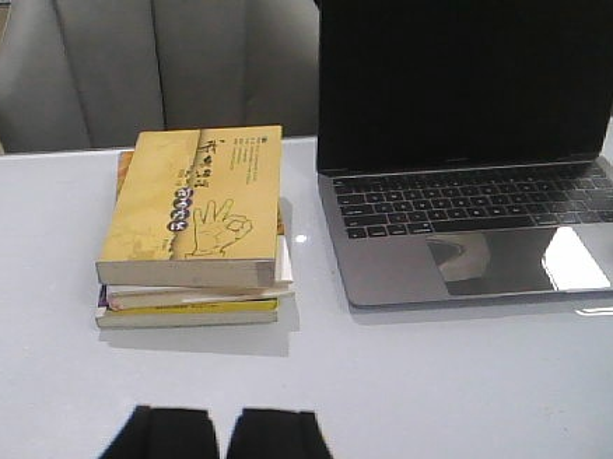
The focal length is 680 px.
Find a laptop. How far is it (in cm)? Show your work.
Position in the image: (468, 185)
Endpoints: (316, 155), (604, 139)
Apparent size = sqrt((604 - 316)^2 + (155 - 139)^2) = 288 px
Physical size: about 30.0 cm
Depth = focal length * physical size / apparent size = 680 * 30.0 / 288 = 70.8 cm
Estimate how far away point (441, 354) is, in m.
0.544
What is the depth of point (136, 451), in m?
0.100
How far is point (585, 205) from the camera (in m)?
0.667
